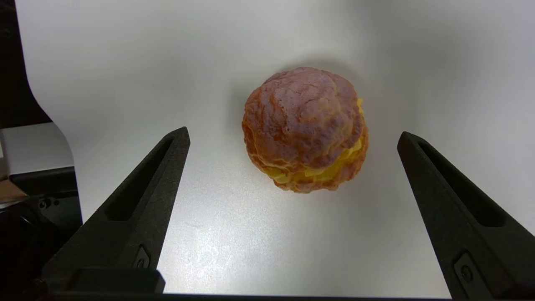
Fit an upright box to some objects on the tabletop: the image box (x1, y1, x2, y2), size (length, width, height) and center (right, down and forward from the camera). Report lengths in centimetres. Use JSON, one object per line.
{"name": "brown cream puff", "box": [242, 67, 369, 193], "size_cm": [6.8, 6.5, 6.1], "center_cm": [2.1, -1.0, 16.3]}

